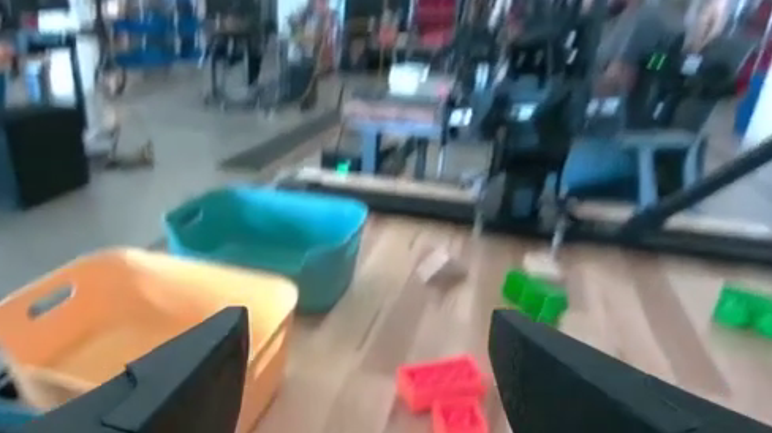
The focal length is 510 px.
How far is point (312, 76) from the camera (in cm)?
459.8
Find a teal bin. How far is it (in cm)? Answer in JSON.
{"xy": [285, 233], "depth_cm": 64.5}
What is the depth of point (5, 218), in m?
2.978
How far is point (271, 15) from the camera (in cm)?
452.0
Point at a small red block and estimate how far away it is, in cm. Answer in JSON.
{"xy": [461, 429], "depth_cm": 36.2}
